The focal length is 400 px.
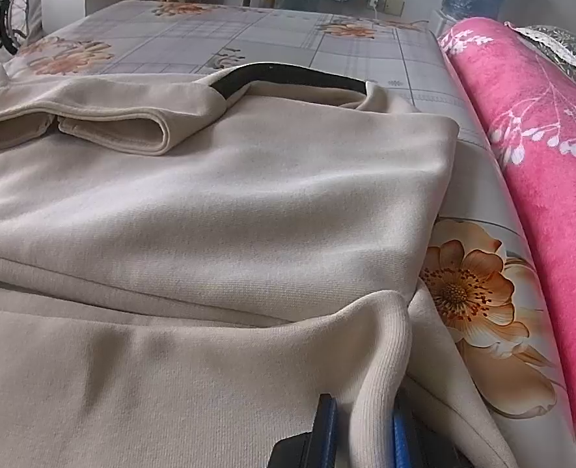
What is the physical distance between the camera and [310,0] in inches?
68.52

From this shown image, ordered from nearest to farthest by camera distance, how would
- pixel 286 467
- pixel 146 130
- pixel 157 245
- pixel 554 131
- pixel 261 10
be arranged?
pixel 286 467, pixel 157 245, pixel 146 130, pixel 554 131, pixel 261 10

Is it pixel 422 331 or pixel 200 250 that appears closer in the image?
pixel 422 331

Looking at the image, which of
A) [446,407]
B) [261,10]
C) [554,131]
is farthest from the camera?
[261,10]

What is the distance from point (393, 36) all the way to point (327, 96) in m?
0.32

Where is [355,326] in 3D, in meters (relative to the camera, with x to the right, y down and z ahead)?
(0.023, 0.031, 0.132)

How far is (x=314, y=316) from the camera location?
14.3 centimetres

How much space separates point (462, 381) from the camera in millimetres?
118

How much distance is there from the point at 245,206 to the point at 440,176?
0.11 meters

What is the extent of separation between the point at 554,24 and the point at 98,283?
223.8 cm

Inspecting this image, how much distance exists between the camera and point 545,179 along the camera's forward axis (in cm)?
25.9

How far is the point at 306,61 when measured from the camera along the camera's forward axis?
405 mm

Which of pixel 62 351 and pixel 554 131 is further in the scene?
pixel 554 131

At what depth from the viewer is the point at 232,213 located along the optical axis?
0.17 metres

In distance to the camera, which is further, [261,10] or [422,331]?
[261,10]

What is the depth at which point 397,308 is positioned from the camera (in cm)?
13.2

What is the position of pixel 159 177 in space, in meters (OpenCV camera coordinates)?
(-0.066, -0.030, 0.198)

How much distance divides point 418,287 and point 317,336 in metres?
0.05

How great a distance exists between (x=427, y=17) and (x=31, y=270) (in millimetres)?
2056

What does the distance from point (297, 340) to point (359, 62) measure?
37.6 cm

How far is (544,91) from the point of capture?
1.240 feet

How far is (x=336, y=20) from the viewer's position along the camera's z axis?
0.59 metres

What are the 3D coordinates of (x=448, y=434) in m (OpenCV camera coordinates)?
(0.049, 0.061, 0.105)
